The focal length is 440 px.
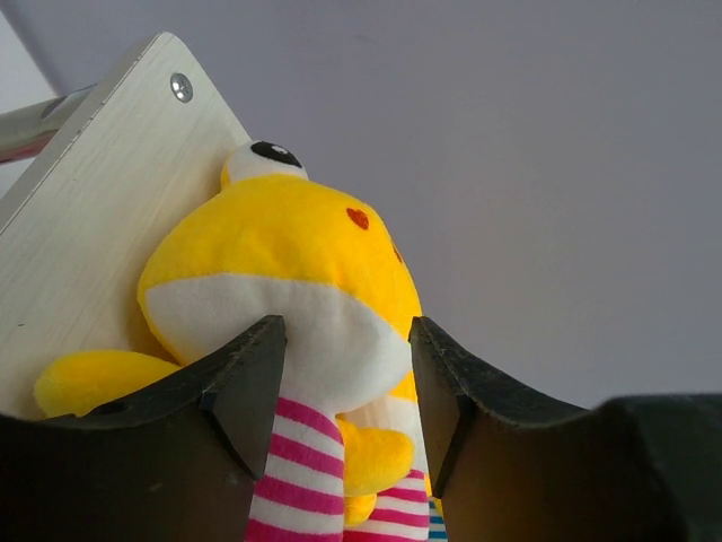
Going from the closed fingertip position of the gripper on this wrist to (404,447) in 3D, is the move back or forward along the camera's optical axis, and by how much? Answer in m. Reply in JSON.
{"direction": "forward", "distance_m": 0.049}

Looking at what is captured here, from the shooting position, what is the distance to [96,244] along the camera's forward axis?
149mm

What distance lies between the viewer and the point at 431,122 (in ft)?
1.297

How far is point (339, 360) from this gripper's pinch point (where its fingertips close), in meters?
0.021

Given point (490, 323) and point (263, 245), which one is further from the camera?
point (490, 323)

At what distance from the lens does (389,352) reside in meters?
0.174

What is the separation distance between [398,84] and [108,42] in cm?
28.9

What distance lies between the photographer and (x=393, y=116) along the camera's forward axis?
0.402 m

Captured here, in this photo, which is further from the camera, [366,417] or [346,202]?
[366,417]

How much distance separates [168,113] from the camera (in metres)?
0.180

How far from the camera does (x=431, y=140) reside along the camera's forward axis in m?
0.406

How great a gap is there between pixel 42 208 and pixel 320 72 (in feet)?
1.031

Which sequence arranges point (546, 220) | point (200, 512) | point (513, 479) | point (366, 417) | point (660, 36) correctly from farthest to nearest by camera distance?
point (546, 220)
point (660, 36)
point (366, 417)
point (200, 512)
point (513, 479)

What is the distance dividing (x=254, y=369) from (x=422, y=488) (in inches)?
6.70

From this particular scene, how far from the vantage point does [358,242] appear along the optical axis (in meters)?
0.173

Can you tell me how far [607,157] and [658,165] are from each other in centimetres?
4.0

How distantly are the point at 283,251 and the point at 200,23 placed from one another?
0.347m

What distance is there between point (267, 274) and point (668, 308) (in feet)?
1.456

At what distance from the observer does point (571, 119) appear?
361 millimetres

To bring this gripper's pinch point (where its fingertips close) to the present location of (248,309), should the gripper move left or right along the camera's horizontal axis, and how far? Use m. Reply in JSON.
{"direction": "left", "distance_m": 0.034}

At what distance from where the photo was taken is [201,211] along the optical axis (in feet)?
0.569

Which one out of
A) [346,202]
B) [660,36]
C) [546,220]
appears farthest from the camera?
[546,220]

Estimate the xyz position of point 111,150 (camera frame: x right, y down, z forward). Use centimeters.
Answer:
(-9.0, -4.5, 15.6)

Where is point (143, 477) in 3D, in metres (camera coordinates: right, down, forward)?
(-0.033, 0.030, 0.066)

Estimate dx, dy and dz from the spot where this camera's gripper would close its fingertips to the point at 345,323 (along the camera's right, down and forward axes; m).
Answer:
(-0.001, 0.001, 0.012)

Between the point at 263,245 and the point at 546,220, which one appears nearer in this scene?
the point at 263,245

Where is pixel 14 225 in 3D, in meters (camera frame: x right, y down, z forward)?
(-0.102, -0.015, 0.127)
